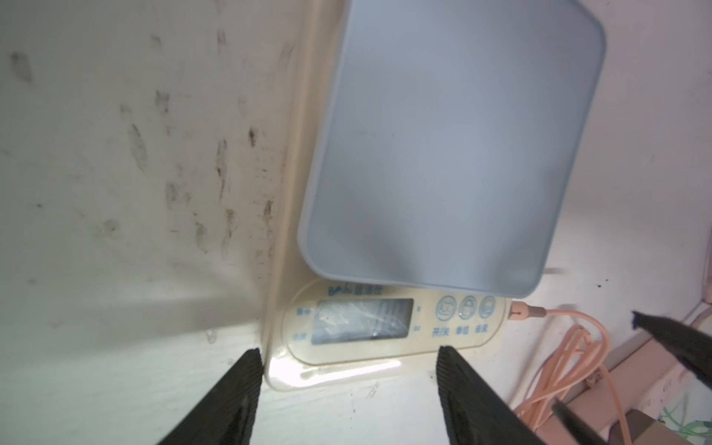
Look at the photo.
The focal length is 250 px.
> What's the depth of the cream electronic scale @ column 385, row 347 in this frame? Roughly is fine.
From the lens, the cream electronic scale @ column 385, row 347 is about 0.11 m away.
> How far is the cream electronic scale @ column 385, row 347 to pixel column 372, row 127? Roughly is fine.
The actual distance between the cream electronic scale @ column 385, row 347 and pixel column 372, row 127 is close to 0.09 m.
> What's the z-distance of pixel column 372, row 127 from the camera? Roughly is fine.
The distance from the camera to pixel column 372, row 127 comes out to 0.08 m.
> Please determine whether pixel column 567, row 107 is closer to the camera than pixel column 87, row 338. Reply YES or NO.
NO.
